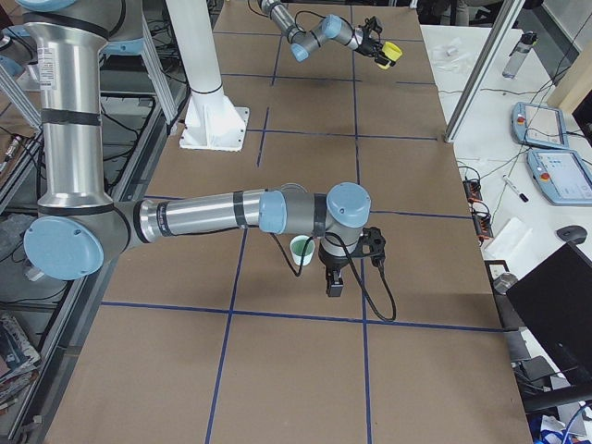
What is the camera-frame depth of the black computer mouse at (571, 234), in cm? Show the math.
Opposite edges: (557, 234), (585, 234)
Actual size ~ 10.2 cm
Size in pixels = 585 - 557 = 28 px
Focal length ~ 340 px
Distance = focal length * actual size / size in pixels = 340 * 10.2 / 28 = 123.9 cm
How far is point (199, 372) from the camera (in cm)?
92.9
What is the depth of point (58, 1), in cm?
49.0
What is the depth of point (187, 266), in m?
1.107
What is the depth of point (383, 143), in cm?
143.9
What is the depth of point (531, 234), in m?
1.296
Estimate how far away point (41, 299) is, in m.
1.787
